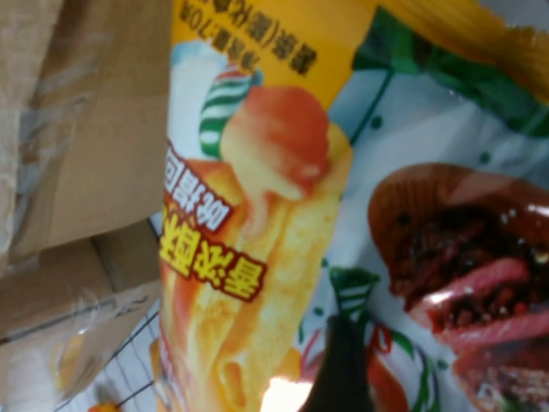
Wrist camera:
How much farther from the viewer is the spot at (x=121, y=394) than the spot at (x=398, y=109)? [centimetres]
33.9
What's the depth to the spot at (x=429, y=218)? [centimetres]
11.1
Distance of the spot at (x=429, y=218) relative to the spot at (x=362, y=315)? [centimetres]
2.7
Give the depth of the spot at (x=470, y=146) relative to the camera. [centimetres]
10.8
Estimate how far from the lens the spot at (x=200, y=164) is. [centimetres]
12.5
Looking at this photo, what's the depth of the spot at (x=467, y=360)? [centimetres]
10.9
